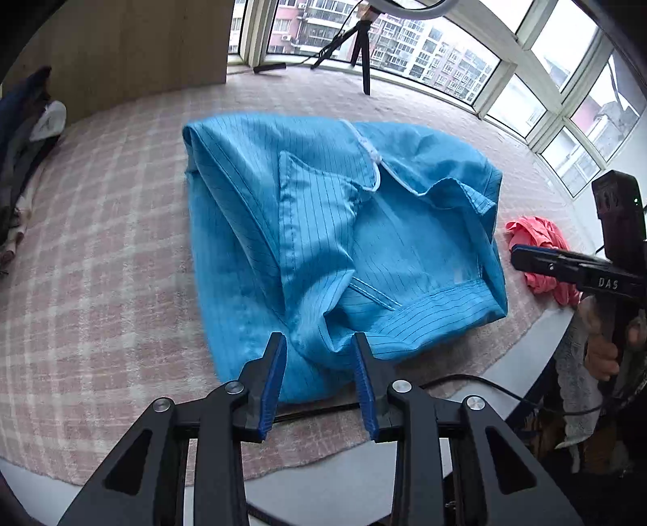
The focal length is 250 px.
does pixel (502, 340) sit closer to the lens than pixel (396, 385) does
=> no
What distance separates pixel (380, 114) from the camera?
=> 15.2 inches
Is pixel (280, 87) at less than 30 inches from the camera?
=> yes
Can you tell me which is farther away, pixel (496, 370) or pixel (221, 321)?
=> pixel (496, 370)
